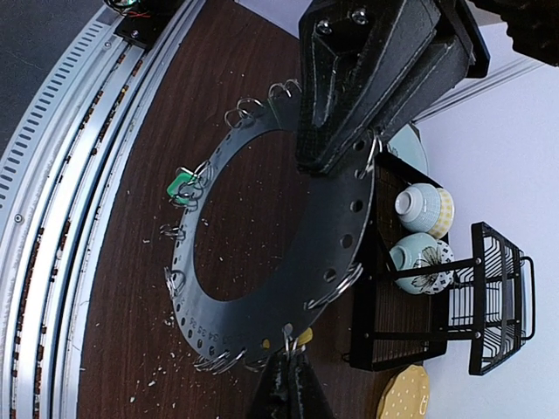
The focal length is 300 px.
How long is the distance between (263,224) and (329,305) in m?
0.179

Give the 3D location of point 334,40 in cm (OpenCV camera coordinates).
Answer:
(2.2, -7.2, 11.3)

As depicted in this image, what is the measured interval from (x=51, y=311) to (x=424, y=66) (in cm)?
38.2

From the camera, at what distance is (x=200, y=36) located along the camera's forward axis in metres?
0.447

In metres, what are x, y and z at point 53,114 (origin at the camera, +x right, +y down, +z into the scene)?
(-0.290, -0.116, 0.284)

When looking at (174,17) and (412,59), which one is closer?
(412,59)

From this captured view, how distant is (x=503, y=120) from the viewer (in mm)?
611

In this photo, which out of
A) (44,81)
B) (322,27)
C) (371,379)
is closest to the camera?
(322,27)

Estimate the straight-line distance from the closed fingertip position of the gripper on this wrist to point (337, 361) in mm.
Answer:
425

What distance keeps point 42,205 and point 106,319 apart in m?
0.151

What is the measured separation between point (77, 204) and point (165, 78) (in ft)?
0.738

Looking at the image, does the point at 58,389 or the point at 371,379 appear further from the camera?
the point at 371,379

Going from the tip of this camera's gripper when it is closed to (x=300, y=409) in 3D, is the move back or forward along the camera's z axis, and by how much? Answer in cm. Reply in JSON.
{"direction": "back", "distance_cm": 3.2}

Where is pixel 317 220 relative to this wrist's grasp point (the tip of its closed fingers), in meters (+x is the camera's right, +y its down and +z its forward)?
(0.010, -0.050, 0.009)

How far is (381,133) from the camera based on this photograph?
3.89 inches

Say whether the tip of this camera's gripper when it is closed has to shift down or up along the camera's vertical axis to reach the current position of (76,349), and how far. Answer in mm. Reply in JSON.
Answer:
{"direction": "down", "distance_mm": 105}

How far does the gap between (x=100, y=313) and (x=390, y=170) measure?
1.956ft

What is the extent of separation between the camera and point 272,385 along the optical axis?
2.78 inches

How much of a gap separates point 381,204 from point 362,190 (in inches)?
21.57

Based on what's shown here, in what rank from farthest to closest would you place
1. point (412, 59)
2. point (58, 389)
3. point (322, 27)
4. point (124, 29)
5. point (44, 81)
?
point (124, 29), point (44, 81), point (58, 389), point (322, 27), point (412, 59)

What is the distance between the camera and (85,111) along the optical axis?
12.26 inches

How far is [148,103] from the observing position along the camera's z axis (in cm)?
37.0

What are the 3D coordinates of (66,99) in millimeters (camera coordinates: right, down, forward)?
(-282, -140, 297)

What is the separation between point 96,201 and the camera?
1.003ft

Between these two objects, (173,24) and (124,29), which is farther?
(173,24)

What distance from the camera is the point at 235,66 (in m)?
0.476

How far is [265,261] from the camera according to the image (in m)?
0.422
